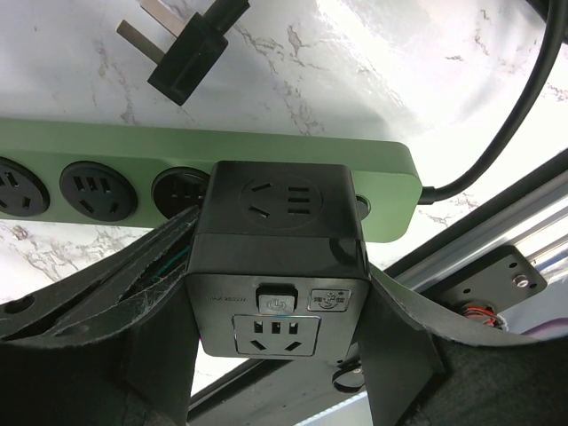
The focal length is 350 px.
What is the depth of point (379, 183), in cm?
16.5
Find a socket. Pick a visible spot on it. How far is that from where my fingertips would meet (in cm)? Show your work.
Where the fingertips would meet: at (278, 262), depth ≈ 14.9 cm
Socket: at (261, 335), depth ≈ 12.7 cm
Forward = object depth − fingertip depth = 12.7 − 14.9 = -2.2 cm
Right of the fingertips ≈ -0.6 cm
Down from the fingertips ≈ 2.4 cm
Total distance = √(forward² + right² + down²) = √((-2.2)² + (-0.6)² + 2.4²) = 3.3 cm
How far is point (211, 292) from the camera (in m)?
0.113
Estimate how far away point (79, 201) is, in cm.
16.9
